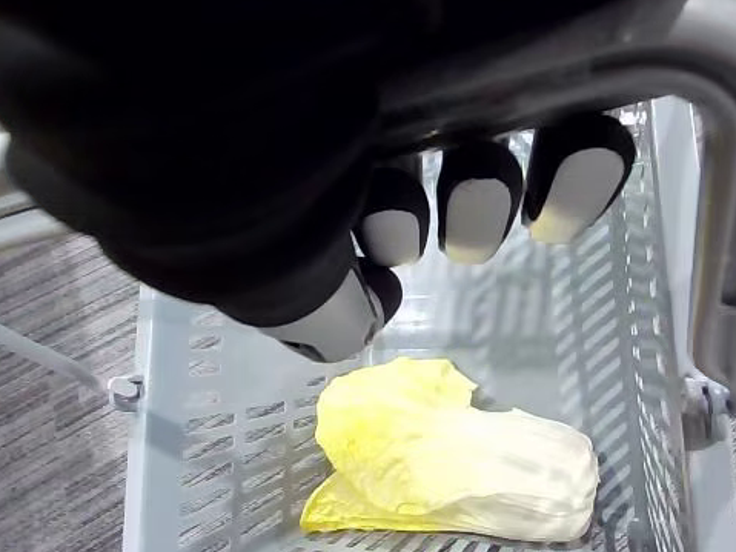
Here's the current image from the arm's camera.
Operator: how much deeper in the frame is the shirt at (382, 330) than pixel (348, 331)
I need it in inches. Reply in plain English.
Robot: The camera can't see the shirt from here.
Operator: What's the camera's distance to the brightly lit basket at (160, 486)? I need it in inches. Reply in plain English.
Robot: 9.1in or so.
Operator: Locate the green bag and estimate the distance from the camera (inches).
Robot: The camera can't see the green bag from here.
